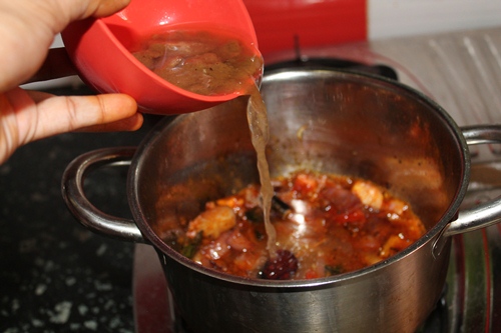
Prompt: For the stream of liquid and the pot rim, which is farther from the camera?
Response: stream of liquid

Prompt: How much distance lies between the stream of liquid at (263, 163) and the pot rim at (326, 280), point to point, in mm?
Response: 137

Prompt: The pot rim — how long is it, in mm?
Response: 180

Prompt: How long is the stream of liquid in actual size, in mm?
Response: 105

